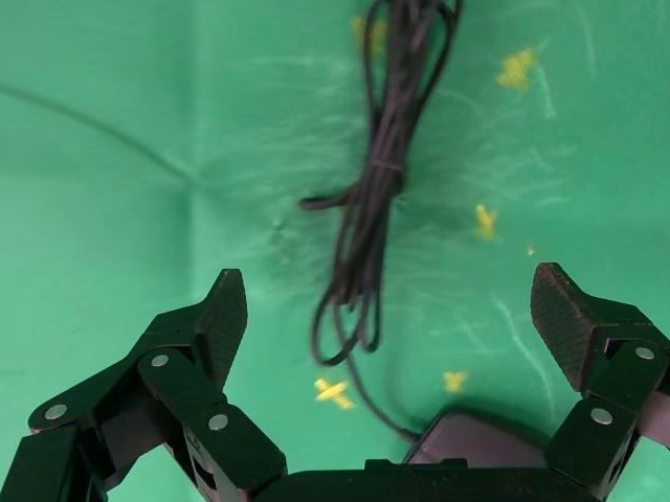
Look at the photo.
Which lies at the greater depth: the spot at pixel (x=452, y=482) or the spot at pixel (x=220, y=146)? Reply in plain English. The farther one is the spot at pixel (x=220, y=146).
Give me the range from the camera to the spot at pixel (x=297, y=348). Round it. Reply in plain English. Depth: 19 centimetres.
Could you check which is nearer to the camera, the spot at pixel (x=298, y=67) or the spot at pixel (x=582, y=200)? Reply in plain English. Looks like the spot at pixel (x=298, y=67).
